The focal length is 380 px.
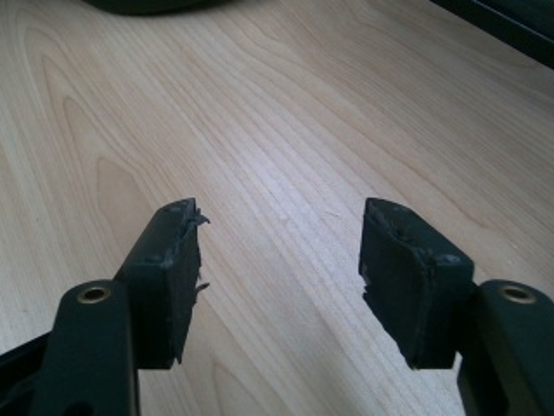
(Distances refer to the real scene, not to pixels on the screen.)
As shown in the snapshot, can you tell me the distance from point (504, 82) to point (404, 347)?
0.183 metres

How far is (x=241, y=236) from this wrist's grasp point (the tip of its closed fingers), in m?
0.066

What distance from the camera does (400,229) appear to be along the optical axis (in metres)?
0.086

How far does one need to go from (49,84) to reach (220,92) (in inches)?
4.64

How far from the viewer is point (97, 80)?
23.3 centimetres

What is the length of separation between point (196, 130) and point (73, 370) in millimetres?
171

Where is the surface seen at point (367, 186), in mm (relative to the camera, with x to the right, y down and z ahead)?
(43, -10, 184)

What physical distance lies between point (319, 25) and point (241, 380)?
0.687ft

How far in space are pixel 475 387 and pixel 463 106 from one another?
16.9 cm

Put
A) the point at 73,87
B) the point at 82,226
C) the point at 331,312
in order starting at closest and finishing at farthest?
the point at 331,312 < the point at 82,226 < the point at 73,87

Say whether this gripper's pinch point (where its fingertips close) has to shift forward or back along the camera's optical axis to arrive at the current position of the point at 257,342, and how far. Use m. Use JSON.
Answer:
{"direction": "forward", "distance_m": 0.041}

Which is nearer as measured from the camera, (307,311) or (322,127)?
(307,311)

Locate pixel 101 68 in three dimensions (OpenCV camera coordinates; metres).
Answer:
(-0.115, -0.091, 0.238)

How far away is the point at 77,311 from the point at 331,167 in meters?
0.147

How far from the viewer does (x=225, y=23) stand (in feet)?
0.813

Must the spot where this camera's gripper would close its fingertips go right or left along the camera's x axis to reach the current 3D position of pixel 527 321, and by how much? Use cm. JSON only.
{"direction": "right", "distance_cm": 4.0}

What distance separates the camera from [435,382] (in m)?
0.144

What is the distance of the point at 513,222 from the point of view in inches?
6.72

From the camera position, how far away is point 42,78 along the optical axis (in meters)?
0.238

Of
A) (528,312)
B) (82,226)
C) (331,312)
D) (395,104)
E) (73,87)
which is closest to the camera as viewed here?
(528,312)

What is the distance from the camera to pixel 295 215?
0.179m

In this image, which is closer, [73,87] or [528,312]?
[528,312]

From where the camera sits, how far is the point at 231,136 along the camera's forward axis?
204 millimetres

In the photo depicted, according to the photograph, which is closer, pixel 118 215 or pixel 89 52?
pixel 118 215

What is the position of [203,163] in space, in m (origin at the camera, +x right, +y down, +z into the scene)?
(-0.039, -0.023, 0.197)

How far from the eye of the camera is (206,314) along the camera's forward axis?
6.32 inches

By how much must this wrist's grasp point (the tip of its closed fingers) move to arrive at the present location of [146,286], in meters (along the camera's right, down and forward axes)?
(-0.025, 0.008, -0.045)
